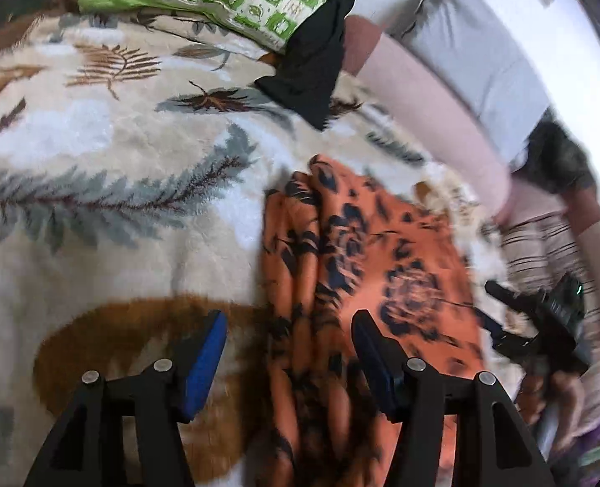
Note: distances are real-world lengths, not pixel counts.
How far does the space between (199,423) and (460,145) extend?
0.76m

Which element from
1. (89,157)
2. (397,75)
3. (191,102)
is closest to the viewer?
(89,157)

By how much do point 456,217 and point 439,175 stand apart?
0.11m

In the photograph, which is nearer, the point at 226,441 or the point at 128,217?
the point at 226,441

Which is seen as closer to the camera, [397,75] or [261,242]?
[261,242]

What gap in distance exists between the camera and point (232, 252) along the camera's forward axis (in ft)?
0.52

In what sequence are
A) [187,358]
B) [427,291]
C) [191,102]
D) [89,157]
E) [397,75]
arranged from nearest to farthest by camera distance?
[187,358] → [89,157] → [427,291] → [191,102] → [397,75]

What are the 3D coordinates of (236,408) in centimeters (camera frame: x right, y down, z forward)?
(-3.3, 8.8, 11.4)

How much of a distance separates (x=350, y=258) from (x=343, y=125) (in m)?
0.32

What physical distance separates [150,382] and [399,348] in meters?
0.09

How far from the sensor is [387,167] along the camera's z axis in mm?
410

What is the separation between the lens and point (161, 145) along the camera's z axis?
165 millimetres

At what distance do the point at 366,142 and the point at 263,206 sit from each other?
307 millimetres

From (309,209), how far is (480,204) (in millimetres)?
739

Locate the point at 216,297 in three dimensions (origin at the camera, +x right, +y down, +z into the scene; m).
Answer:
(-0.048, 0.031, 0.141)

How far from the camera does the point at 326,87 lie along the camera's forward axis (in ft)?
1.21

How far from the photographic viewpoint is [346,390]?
10.7cm

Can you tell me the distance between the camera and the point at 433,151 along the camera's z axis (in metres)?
0.56

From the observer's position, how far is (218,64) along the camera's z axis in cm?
28.3

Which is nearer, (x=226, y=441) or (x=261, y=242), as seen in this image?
(x=226, y=441)

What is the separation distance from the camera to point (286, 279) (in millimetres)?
151

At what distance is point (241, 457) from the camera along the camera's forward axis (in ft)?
0.33

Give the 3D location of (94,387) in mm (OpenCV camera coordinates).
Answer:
(-64, 45, 52)
